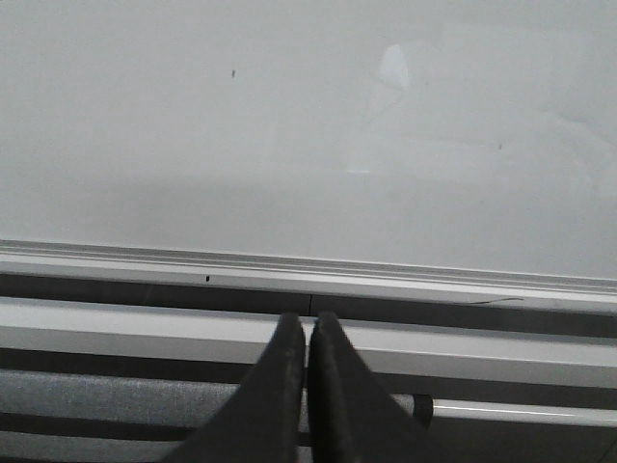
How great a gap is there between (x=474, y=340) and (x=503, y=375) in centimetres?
2.8

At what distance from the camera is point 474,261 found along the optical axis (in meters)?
0.29

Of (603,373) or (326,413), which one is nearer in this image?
(326,413)

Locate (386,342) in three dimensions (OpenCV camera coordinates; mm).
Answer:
(46, 79, 287)

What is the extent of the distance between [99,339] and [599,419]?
1.063ft

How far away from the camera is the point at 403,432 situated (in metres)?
0.07

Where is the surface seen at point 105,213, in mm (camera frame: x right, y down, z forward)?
(-120, 1, 282)

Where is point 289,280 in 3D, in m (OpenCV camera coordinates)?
(-0.011, 0.039, 0.270)

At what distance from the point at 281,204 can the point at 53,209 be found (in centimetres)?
13.5

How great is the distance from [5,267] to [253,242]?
13.8cm

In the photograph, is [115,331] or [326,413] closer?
[326,413]

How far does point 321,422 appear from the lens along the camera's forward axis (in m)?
0.09

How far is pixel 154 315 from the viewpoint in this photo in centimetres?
27.9

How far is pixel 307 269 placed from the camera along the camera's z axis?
27.4 centimetres

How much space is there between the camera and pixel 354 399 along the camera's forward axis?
7.6 cm

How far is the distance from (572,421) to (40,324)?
1.126 ft

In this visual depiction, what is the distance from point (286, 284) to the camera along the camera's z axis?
27.1 cm

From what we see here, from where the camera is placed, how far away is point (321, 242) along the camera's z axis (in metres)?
0.29

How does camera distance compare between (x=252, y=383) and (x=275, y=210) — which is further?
(x=275, y=210)

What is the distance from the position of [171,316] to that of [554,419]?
260mm

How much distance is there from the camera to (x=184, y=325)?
281 millimetres
